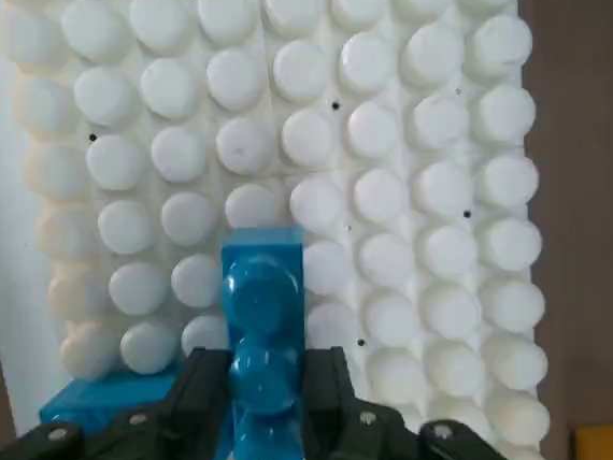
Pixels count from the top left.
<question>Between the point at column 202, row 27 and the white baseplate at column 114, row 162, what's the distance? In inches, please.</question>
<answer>Roughly 3.0 in.</answer>
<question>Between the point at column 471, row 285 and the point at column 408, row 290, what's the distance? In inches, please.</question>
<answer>Roughly 1.3 in.</answer>
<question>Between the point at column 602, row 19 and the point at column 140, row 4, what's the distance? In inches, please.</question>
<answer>Roughly 9.5 in.</answer>
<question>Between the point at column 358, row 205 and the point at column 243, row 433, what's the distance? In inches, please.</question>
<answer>Roughly 4.5 in.</answer>
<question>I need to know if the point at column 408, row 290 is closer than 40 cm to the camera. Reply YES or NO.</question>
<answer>YES</answer>
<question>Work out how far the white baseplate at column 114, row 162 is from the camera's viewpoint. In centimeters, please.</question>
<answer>I'd estimate 19.7 cm.</answer>
